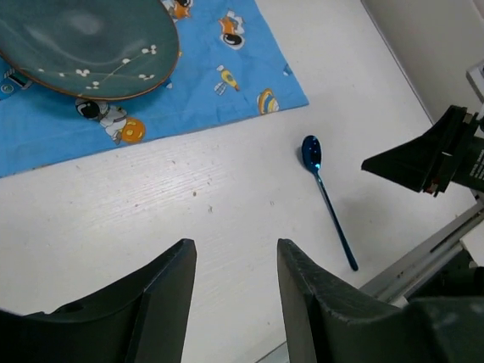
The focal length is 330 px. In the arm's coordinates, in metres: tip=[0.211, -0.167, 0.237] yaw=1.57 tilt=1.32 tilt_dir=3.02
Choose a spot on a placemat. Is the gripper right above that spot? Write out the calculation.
Placemat: pixel (232, 75)
Where the gripper would land: (148, 303)
Offset right in the picture ≈ 0.083 m
Offset up in the picture ≈ 0.329 m
Picture right, in the arm's axes = (cos(yaw), sin(yaw)) = (cos(1.57), sin(1.57)) = (0.001, 1.000)
Picture up, in the arm's axes = (-sin(yaw), cos(yaw)) = (-1.000, 0.001)
Move = offset right * picture right + offset up * picture up = 0.083 * (0.001, 1.000) + 0.329 * (-1.000, 0.001) = (-0.329, 0.083) m
Target = tip + move = (0.211, -0.167) + (-0.329, 0.083) = (-0.118, -0.084) m
Length of the move = sqrt((-0.329)^2 + 0.083^2) = 0.339 m
Lined up (within 0.02 m)? 0.339 >= 0.02, so no
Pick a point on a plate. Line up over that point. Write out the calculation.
Plate: pixel (98, 50)
Where the gripper would land: (148, 303)
Offset right in the picture ≈ -0.096 m
Offset up in the picture ≈ 0.291 m
Picture right, in the arm's axes = (cos(yaw), sin(yaw)) = (cos(1.57), sin(1.57)) = (0.001, 1.000)
Picture up, in the arm's axes = (-sin(yaw), cos(yaw)) = (-1.000, 0.001)
Move = offset right * picture right + offset up * picture up = -0.096 * (0.001, 1.000) + 0.291 * (-1.000, 0.001) = (-0.291, -0.096) m
Target = tip + move = (0.211, -0.167) + (-0.291, -0.096) = (-0.080, -0.263) m
Length of the move = sqrt((-0.291)^2 + (-0.096)^2) = 0.306 m
Lined up before the move (within 0.02 m)? 0.306 >= 0.02, so no
